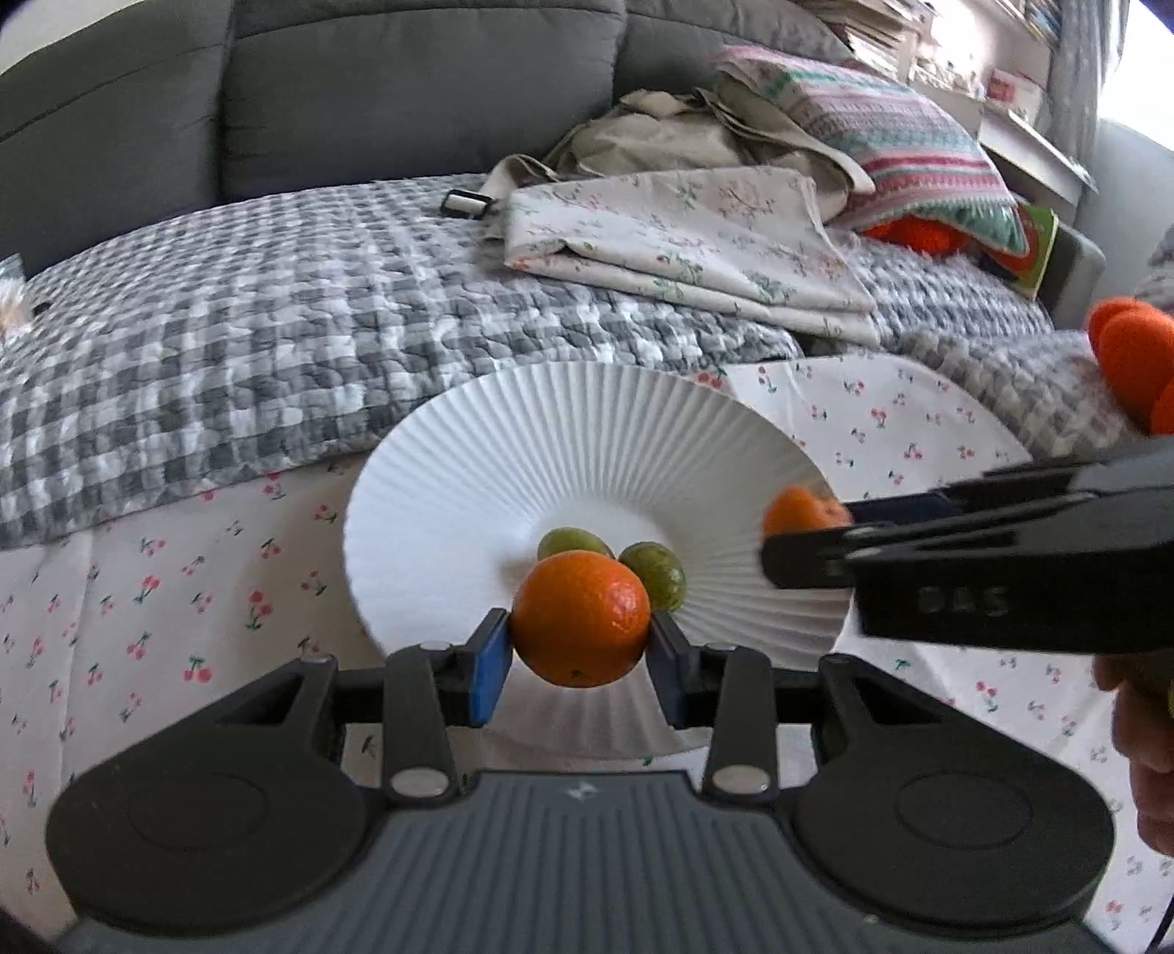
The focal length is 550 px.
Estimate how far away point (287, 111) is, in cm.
51.8
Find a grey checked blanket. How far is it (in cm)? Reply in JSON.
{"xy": [221, 346], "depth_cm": 26.3}
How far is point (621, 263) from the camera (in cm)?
34.9
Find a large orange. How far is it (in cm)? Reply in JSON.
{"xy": [580, 614], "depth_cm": 12.7}
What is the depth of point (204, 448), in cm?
24.8
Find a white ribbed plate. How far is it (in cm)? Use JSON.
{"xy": [621, 452], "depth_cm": 28.1}
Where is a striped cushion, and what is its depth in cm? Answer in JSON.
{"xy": [927, 170], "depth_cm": 44.5}
